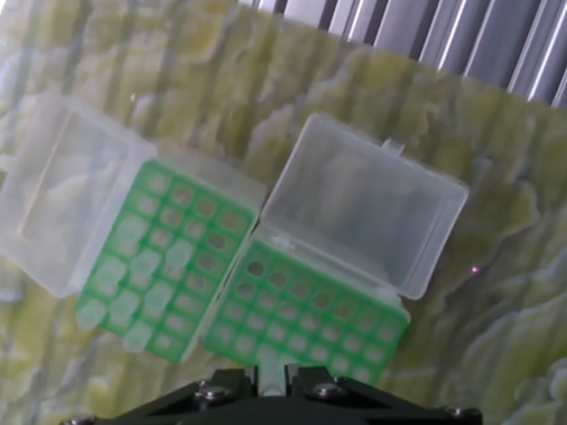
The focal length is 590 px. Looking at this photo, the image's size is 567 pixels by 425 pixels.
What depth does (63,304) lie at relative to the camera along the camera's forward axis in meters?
0.56

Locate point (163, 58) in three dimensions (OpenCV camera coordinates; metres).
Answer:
(-0.103, -0.133, 0.507)

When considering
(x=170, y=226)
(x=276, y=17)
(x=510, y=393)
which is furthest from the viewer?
(x=510, y=393)

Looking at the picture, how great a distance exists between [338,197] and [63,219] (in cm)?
25.1

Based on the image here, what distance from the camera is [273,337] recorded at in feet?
1.35

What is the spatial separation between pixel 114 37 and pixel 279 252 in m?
0.25

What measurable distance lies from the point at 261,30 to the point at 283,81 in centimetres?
4.6

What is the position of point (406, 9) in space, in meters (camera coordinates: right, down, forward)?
(0.102, -0.168, 0.492)

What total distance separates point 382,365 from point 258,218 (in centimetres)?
13.4

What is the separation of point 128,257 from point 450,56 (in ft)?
1.02

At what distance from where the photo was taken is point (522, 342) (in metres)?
0.54

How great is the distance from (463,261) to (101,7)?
1.263 ft

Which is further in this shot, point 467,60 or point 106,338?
point 106,338

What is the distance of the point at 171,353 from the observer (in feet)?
1.36

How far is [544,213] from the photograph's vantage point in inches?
20.34

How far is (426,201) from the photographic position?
20.28 inches

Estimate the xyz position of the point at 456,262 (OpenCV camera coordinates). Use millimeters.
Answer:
(156, 45, 530)

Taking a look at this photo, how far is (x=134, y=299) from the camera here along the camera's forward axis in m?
0.40

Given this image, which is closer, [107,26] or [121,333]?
[121,333]

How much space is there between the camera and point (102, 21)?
50.4 cm

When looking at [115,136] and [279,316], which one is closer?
[279,316]

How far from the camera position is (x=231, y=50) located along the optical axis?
50.2 cm

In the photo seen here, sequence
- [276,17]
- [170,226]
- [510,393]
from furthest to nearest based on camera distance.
1. [510,393]
2. [276,17]
3. [170,226]
